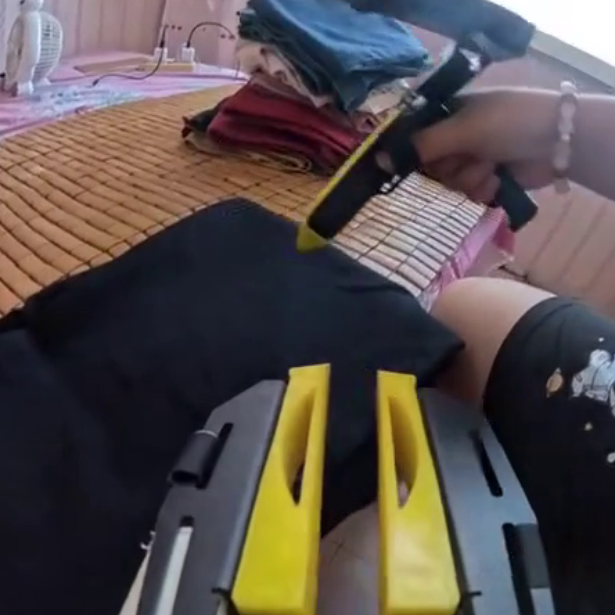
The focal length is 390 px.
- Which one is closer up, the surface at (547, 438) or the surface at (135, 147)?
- the surface at (547, 438)
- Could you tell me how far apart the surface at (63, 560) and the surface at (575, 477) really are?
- 32.9 centimetres
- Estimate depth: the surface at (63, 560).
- 17.1 centimetres
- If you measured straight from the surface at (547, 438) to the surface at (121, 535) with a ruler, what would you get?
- 29.4 centimetres
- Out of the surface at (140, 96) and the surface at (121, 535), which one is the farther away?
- the surface at (140, 96)
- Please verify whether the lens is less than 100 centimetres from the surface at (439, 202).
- yes
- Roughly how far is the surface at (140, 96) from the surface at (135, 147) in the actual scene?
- 43.1 centimetres
